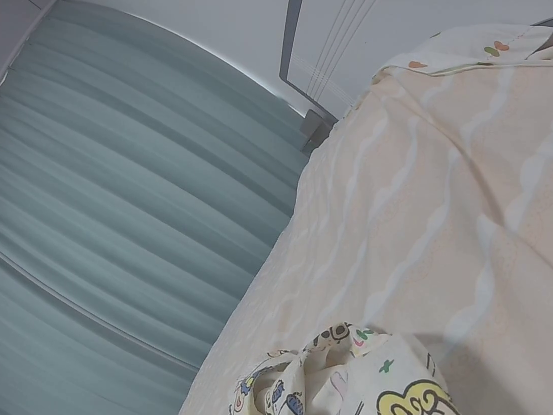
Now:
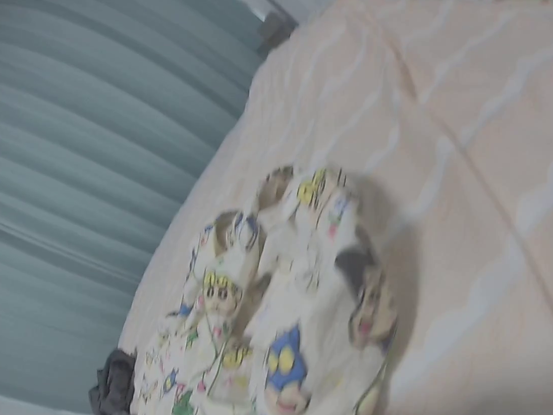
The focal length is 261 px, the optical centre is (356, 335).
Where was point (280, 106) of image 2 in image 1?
[325, 219]
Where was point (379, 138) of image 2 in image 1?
[461, 289]
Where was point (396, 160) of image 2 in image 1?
[499, 343]
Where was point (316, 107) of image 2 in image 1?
[366, 227]
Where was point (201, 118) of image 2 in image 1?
[255, 218]
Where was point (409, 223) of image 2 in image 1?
out of view
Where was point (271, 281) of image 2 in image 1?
out of view
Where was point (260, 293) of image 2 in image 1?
out of view
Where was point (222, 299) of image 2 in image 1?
out of view
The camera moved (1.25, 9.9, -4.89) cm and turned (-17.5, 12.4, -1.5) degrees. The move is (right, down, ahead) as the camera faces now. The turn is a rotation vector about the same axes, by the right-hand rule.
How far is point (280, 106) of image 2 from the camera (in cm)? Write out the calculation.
In image 1: (325, 219)
Lens distortion: too large to triangulate
Estimated depth ~ 33.6 cm
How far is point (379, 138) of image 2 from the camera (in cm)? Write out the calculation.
In image 1: (461, 289)
Lens distortion: too large to triangulate
Estimated depth ~ 19.3 cm
